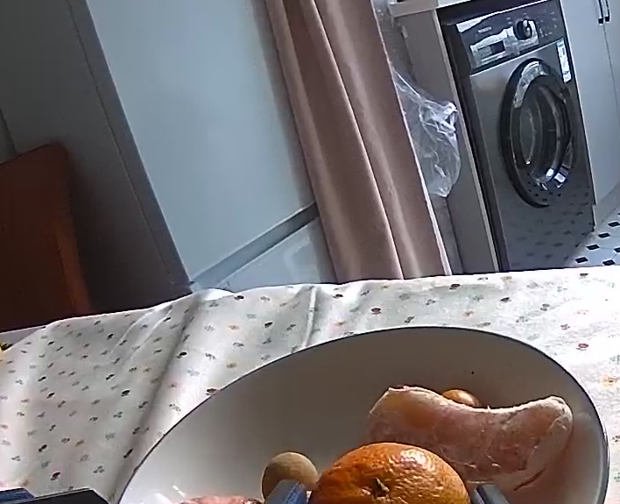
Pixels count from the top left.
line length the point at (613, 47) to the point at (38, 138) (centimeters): 193.4
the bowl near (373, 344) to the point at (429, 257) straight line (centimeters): 108.1
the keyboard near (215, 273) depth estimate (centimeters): Not visible
